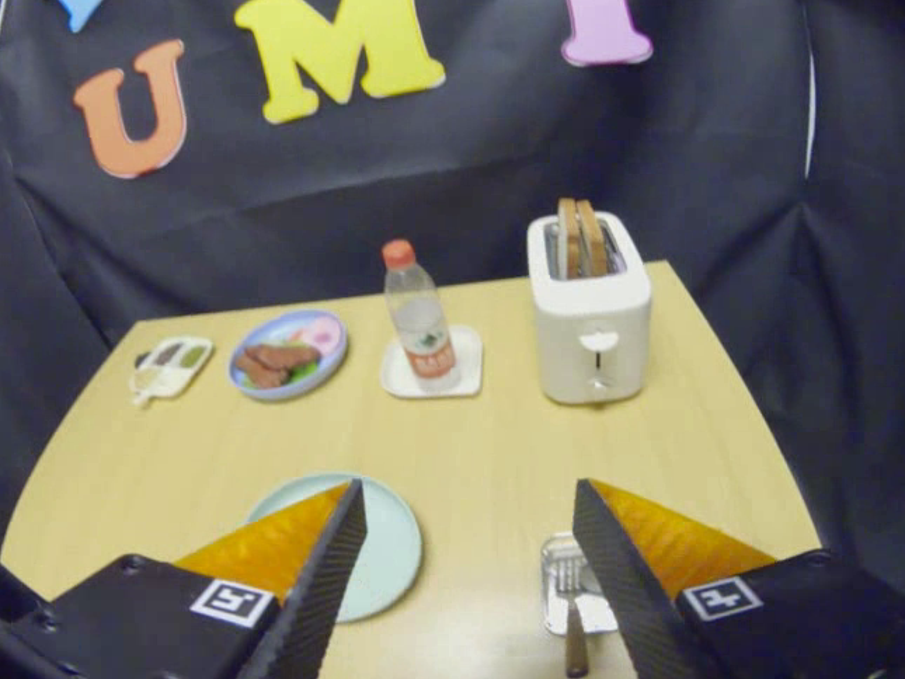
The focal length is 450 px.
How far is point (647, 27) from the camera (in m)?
0.62
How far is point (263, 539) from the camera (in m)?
0.09
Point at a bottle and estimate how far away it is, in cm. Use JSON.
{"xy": [413, 302], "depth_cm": 49.3}
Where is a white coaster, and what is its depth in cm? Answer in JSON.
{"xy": [400, 382], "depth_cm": 58.9}
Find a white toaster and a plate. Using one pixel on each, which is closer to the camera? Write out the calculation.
White toaster: pixel (594, 309), depth ~ 42.2 cm
Plate: pixel (300, 326), depth ~ 72.7 cm
Depths: 42.2 < 72.7
Closer: white toaster
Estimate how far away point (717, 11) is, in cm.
57.1
